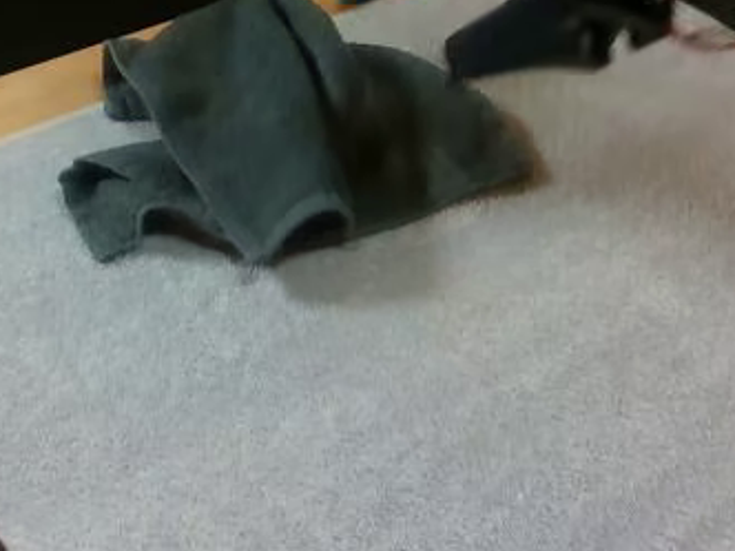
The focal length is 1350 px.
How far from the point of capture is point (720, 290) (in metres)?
0.658

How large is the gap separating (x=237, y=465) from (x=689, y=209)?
0.946 ft

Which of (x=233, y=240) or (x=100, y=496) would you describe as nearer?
(x=100, y=496)

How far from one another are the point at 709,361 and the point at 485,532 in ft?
0.491

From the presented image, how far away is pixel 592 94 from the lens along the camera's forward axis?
78.0cm

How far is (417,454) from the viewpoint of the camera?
1.864 feet

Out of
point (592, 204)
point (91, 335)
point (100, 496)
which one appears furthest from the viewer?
point (592, 204)

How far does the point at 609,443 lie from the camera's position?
57.8 cm

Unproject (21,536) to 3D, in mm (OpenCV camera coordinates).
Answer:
(-135, 102, 526)

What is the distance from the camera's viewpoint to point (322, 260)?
65.7cm

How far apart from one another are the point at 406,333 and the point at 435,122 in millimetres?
155

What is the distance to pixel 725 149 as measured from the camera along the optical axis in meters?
0.747

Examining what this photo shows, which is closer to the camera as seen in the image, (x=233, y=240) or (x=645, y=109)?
(x=233, y=240)

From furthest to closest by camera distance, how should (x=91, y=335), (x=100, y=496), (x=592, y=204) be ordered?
(x=592, y=204) → (x=91, y=335) → (x=100, y=496)

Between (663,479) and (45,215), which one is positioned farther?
(45,215)

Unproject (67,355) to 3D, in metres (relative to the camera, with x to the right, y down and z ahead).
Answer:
(-0.134, 0.036, 0.600)

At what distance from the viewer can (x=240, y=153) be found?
677 millimetres

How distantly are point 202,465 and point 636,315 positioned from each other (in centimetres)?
22.1

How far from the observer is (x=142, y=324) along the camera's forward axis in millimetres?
617

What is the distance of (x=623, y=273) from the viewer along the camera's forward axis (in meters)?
0.664

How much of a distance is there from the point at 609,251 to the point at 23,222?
0.292 meters

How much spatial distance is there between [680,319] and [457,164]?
14.6 cm

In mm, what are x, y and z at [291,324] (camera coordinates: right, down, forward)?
(-35, 23, 622)
